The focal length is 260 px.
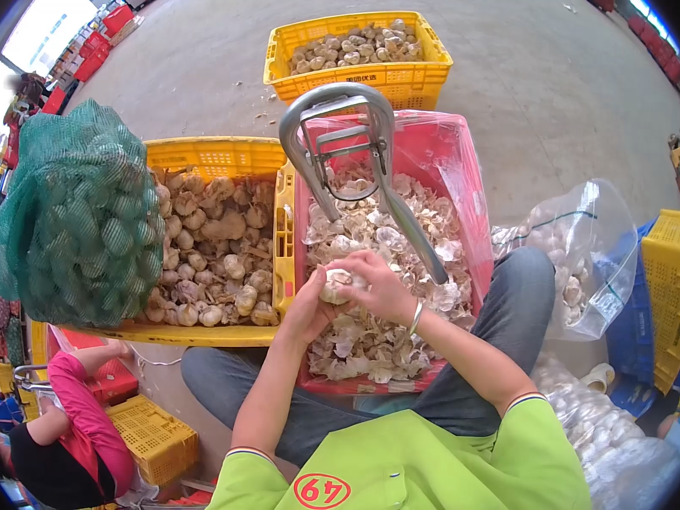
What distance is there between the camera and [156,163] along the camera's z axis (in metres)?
0.476

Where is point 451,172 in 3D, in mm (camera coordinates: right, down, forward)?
(268, -197, 566)

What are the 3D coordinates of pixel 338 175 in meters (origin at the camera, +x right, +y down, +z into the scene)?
(-0.003, -0.202, 0.650)

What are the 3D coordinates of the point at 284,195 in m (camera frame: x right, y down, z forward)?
(-0.101, -0.108, 0.464)

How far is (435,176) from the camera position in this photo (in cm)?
60.3

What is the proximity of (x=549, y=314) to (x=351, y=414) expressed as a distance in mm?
384

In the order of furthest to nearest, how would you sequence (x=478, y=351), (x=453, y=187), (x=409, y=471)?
(x=453, y=187)
(x=478, y=351)
(x=409, y=471)

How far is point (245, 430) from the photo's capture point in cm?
30.6

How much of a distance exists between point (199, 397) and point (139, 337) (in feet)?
0.501

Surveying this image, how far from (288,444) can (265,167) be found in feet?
1.923

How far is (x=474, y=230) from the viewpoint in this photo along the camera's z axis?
50.6 centimetres

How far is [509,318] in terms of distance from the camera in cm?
32.0

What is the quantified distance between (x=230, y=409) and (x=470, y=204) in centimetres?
61.5

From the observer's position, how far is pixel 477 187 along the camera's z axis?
0.507 meters

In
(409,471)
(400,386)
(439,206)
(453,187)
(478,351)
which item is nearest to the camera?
(409,471)

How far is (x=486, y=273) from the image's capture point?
480 mm

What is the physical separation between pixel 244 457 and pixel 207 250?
0.514 m

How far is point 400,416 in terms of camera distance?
360 mm

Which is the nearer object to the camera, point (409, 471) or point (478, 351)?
point (409, 471)

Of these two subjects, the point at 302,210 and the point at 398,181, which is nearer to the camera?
the point at 302,210

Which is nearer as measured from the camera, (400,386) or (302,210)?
(400,386)

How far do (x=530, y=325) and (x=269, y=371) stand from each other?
38.7cm

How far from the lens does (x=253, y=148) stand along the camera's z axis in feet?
1.615
